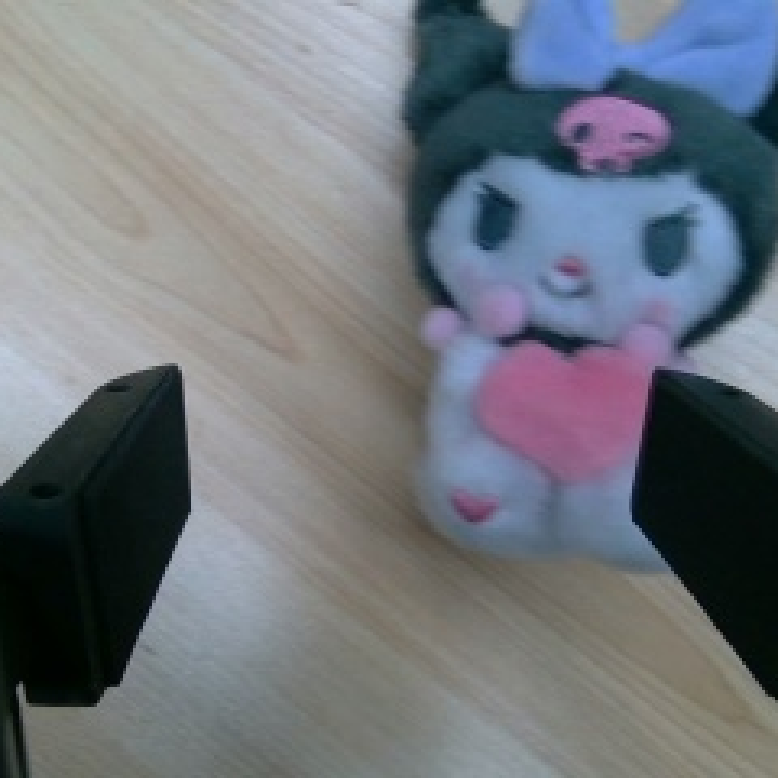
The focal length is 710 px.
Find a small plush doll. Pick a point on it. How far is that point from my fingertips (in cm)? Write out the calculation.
Where the fingertips would meet: pixel (411, 429), depth ≈ 11.2 cm
Small plush doll: pixel (611, 150), depth ≈ 12.8 cm
Forward = object depth - fingertip depth = 12.8 - 11.2 = 1.6 cm
Right of the fingertips ≈ 3.8 cm
Down from the fingertips ≈ -5.0 cm
Straight-line distance = √(forward² + right² + down²) = √(1.6² + 3.8² + (-5.0)²) = 6.5 cm
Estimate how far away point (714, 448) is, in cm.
8.2
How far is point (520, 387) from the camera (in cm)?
12.7
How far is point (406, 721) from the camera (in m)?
0.171
